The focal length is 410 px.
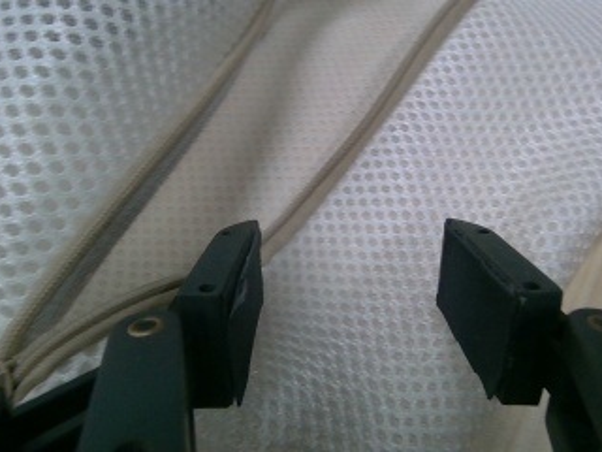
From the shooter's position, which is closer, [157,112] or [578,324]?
[578,324]

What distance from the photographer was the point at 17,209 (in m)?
0.093

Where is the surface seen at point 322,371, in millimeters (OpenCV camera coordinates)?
(5, 31, 87)

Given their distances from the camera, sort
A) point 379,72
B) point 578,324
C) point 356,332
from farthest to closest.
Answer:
point 379,72 → point 356,332 → point 578,324

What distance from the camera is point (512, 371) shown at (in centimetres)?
6.9

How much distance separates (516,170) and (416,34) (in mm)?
61

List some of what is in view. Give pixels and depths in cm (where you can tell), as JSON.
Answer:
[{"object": "mesh", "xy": [365, 311]}, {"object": "zipper tape", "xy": [343, 155], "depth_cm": 10.9}]

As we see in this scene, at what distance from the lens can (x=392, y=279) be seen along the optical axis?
0.094 meters

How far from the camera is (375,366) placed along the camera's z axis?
0.284 feet

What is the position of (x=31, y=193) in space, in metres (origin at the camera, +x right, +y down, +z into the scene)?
(-0.061, -0.007, 0.094)

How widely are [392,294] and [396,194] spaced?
25mm

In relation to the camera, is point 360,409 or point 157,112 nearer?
point 360,409

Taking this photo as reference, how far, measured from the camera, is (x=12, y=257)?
0.304ft

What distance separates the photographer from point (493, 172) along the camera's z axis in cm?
10.4

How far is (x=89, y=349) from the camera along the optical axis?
0.292 ft

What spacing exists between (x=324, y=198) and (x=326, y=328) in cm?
3.2

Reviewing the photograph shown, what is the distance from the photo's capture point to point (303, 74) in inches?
5.19
